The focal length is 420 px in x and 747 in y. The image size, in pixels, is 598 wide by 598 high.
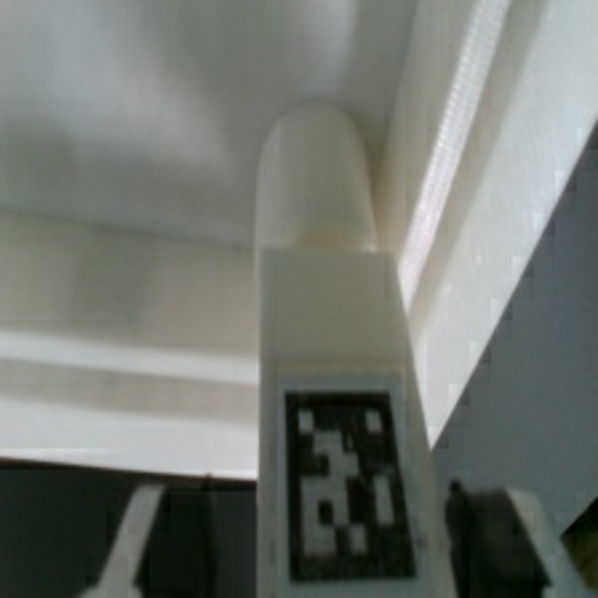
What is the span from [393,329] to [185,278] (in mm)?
66

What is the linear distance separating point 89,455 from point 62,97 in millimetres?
63

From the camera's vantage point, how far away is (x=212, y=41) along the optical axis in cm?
10.6

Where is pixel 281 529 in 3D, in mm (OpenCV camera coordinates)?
(-3, 20, 63)

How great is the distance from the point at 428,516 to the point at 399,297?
30 millimetres

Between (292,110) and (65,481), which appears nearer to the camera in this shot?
(292,110)

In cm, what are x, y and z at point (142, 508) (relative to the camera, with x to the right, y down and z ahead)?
(-3.1, 2.3, 8.2)

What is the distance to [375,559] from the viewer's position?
6.3cm

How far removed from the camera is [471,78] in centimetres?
8.5

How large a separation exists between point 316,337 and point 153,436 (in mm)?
73

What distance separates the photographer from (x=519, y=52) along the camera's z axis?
82 mm

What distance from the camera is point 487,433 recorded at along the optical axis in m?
0.20

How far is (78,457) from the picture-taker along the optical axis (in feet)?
0.44

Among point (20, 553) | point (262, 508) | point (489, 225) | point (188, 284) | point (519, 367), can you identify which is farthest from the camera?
point (20, 553)

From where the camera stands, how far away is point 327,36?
107mm

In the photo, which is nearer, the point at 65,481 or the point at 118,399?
the point at 118,399

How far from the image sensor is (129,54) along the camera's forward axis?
0.10m

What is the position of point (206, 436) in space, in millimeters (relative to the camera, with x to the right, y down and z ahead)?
(-31, 25, 134)

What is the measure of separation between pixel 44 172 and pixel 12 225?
13 millimetres

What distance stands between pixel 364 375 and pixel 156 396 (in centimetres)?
7.9

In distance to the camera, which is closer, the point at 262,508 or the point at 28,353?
the point at 262,508

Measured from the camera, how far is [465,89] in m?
0.09

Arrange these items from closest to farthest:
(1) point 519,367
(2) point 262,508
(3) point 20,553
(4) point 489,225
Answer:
(2) point 262,508 < (4) point 489,225 < (1) point 519,367 < (3) point 20,553
